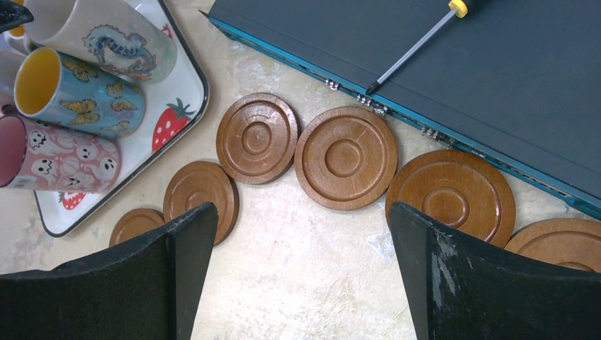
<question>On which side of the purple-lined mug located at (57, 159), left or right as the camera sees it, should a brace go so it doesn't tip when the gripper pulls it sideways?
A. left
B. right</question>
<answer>B.</answer>
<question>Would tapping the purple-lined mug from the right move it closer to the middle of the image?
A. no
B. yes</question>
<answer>A.</answer>
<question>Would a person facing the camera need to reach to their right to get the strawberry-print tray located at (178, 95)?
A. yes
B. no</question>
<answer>A.</answer>
